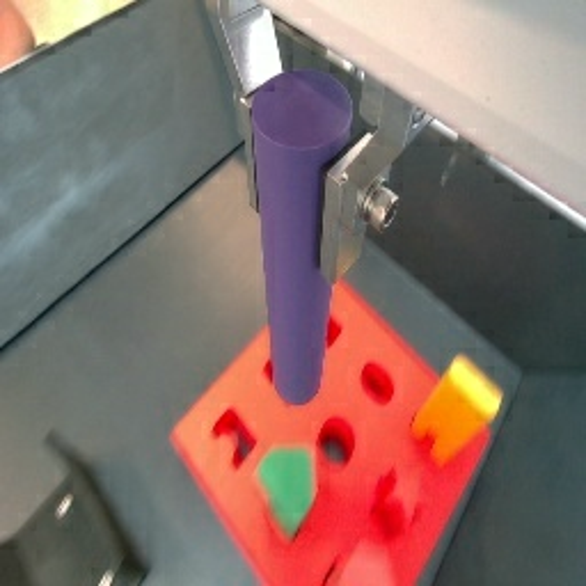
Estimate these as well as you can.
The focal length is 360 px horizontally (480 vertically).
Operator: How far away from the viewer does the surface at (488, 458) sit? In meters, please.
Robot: Approx. 0.393 meters.
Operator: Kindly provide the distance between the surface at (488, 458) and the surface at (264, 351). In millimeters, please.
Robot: Approx. 264 millimeters.
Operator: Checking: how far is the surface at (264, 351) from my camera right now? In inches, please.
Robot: Approx. 15.6 inches.
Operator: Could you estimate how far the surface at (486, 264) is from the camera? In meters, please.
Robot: Approx. 0.410 meters.
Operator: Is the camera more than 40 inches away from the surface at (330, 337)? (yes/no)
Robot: No.
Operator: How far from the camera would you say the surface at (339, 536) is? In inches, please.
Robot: Approx. 12.6 inches.
